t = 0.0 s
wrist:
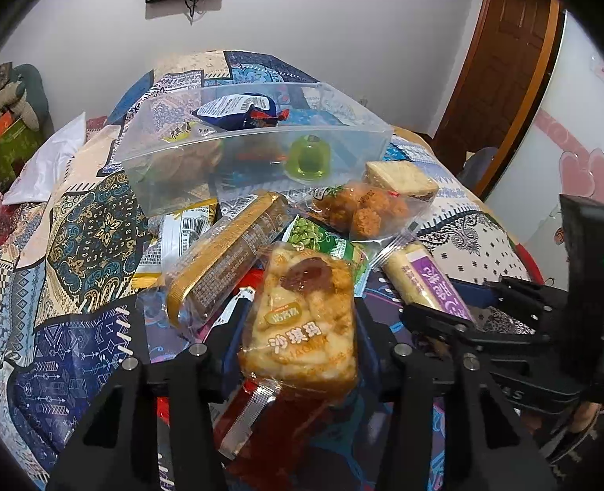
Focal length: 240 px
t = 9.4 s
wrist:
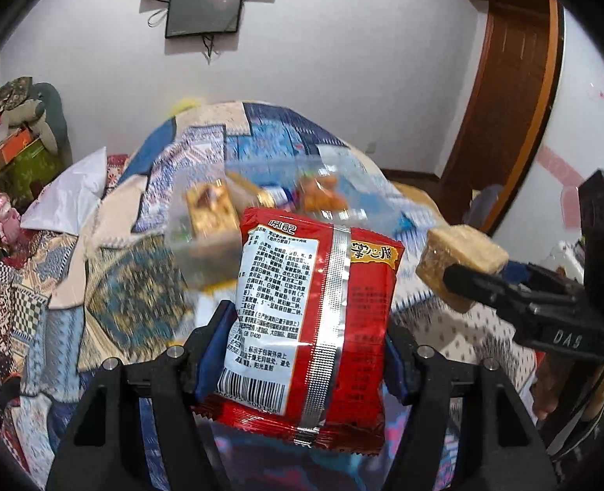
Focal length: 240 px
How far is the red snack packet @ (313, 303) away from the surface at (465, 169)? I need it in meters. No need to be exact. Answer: ~2.22 meters
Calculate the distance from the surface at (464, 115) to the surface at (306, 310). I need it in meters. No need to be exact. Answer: ~2.32 meters
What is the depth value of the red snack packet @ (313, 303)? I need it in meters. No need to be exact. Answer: ~0.10 meters
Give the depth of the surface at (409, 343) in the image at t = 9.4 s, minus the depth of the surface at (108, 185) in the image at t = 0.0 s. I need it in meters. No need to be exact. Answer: -0.13 meters
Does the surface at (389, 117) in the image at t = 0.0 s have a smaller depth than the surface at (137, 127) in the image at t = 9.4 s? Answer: Nope
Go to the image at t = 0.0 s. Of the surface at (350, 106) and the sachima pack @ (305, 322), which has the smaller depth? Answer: The sachima pack @ (305, 322)
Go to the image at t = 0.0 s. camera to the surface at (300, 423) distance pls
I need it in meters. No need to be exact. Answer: ~0.10 meters
